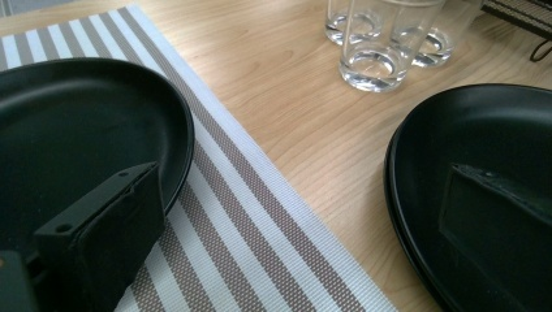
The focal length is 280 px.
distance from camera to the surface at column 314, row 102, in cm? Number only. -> 25.8
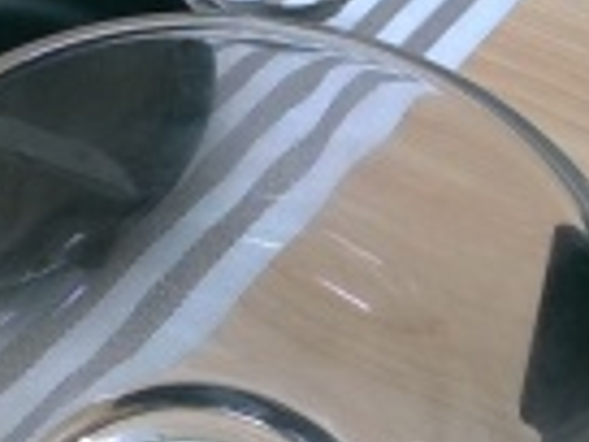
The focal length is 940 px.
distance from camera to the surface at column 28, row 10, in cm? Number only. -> 39.8
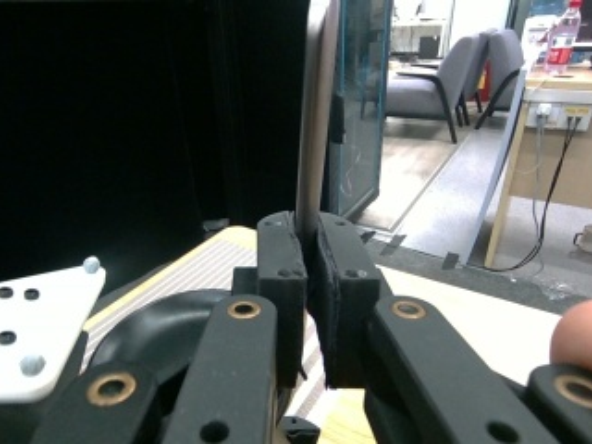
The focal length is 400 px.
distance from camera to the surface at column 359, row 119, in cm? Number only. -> 177.4
